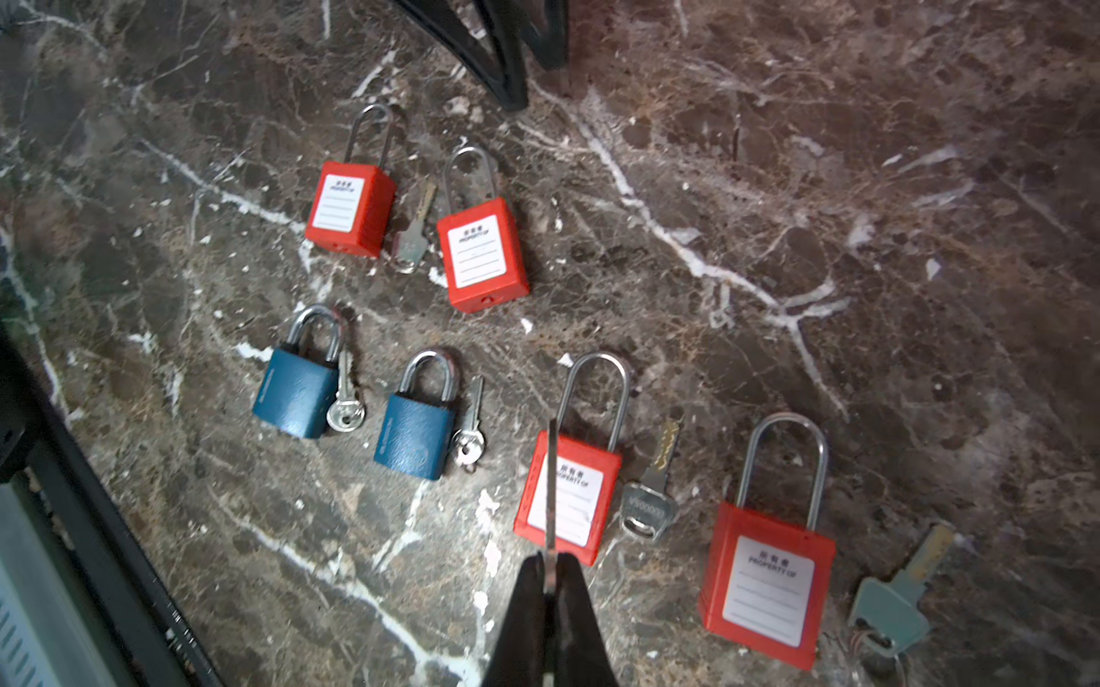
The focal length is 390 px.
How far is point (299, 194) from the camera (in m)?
0.257
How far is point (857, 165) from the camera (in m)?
0.179
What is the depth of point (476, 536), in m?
0.198
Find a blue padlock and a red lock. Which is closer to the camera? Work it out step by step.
Blue padlock: at (414, 439), depth ≈ 19.8 cm
Red lock: at (349, 218), depth ≈ 22.0 cm
Compare the depths: 19.8 < 22.0
Closer to the camera: blue padlock
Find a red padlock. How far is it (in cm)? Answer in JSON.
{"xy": [765, 585], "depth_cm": 14.9}
